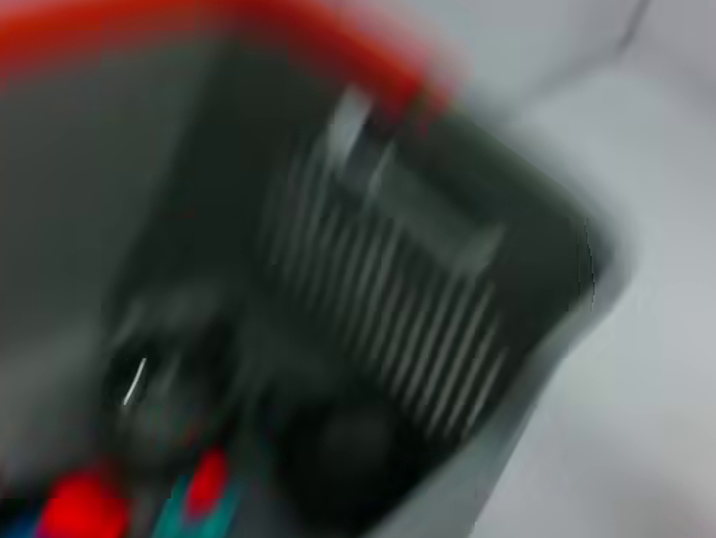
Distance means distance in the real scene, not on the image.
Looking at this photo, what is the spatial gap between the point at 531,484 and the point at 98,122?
0.29 metres

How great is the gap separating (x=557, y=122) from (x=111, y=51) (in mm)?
393

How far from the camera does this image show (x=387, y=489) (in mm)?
426

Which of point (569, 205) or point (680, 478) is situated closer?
point (569, 205)

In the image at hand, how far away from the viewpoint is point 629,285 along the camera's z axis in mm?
591

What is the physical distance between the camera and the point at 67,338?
48.7 centimetres

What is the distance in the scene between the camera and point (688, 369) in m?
0.55

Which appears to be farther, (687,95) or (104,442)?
(687,95)

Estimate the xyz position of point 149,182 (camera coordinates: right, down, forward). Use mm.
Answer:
(-112, -47, 484)

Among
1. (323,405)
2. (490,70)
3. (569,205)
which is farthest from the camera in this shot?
(490,70)

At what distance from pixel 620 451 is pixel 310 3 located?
11.55 inches

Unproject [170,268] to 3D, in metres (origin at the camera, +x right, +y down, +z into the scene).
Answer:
(-0.111, 0.000, 0.530)

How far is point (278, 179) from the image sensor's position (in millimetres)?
488

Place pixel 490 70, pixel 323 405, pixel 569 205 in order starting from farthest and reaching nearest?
pixel 490 70
pixel 323 405
pixel 569 205

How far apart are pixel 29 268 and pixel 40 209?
3.7cm

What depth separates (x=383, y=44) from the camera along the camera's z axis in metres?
0.41

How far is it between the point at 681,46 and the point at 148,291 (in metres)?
0.55

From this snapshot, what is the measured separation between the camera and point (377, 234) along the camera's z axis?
0.46m

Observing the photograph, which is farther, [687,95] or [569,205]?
[687,95]

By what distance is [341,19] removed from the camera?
42.3cm

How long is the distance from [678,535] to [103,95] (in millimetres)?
368

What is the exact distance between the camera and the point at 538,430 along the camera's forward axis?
19.65 inches

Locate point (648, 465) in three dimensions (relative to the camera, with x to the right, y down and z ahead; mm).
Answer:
(162, 110, 495)
